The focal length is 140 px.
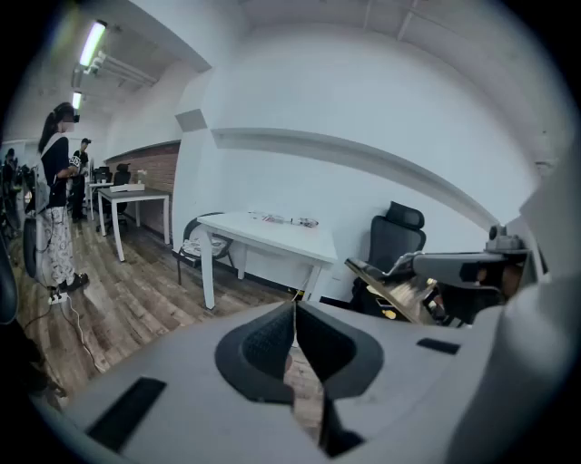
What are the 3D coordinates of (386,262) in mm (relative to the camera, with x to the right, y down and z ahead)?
(737, 236, 930)

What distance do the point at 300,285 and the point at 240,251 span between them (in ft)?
2.330

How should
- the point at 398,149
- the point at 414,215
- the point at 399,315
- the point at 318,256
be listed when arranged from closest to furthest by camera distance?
the point at 318,256, the point at 399,315, the point at 398,149, the point at 414,215

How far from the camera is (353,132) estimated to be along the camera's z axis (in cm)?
82.0

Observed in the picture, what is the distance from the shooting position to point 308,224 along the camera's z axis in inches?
44.33

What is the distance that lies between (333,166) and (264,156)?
2.034ft

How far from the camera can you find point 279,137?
1078 mm

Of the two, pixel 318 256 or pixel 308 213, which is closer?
pixel 318 256

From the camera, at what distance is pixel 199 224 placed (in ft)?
3.963

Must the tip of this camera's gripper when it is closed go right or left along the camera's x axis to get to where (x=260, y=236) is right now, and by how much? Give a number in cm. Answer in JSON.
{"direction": "left", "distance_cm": 16.2}

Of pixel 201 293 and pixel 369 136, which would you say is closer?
pixel 369 136

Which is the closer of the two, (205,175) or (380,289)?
(380,289)

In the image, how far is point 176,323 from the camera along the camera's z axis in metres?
0.721

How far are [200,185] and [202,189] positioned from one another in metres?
0.060

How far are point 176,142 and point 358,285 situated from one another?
2602mm

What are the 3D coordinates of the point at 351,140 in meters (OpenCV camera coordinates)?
(0.437, -0.666, 0.840)

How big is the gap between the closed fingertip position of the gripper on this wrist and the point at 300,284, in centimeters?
132.7

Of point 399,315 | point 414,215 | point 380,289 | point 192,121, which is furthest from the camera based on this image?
point 192,121

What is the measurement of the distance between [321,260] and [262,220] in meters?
0.564

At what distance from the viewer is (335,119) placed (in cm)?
82.1

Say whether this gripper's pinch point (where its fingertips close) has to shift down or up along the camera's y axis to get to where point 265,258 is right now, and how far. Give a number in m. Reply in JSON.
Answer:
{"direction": "down", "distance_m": 0.216}

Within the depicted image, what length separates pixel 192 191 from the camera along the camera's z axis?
46.04 inches

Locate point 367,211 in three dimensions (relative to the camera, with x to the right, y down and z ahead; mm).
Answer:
(641, -176, 1068)

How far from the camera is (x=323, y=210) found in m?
1.146

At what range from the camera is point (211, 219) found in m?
0.750

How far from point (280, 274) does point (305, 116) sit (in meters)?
1.427

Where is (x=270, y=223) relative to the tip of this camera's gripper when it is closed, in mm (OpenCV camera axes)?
(-156, -117, 866)
